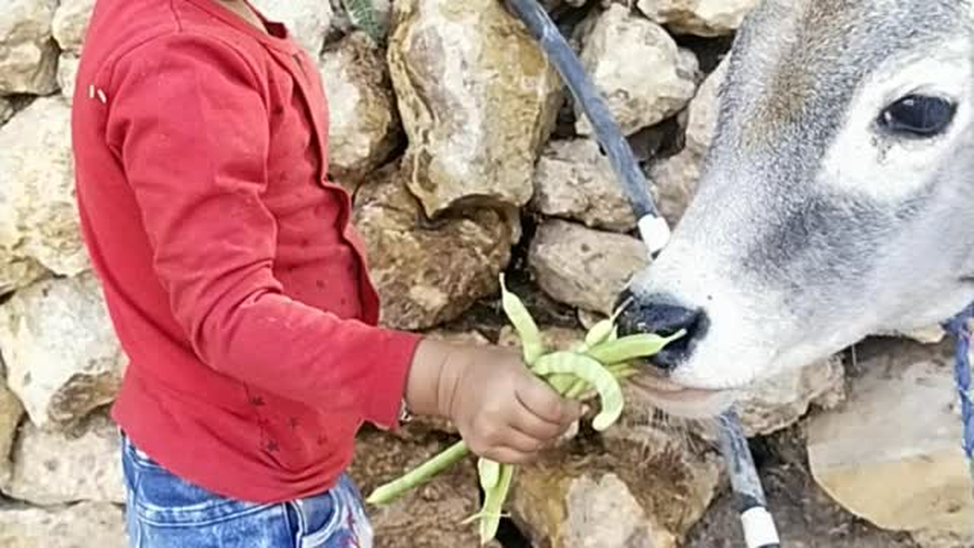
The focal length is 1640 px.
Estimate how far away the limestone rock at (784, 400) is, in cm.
225.4
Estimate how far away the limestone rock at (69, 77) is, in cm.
229.4
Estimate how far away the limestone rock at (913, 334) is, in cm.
218.9
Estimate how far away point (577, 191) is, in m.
2.275
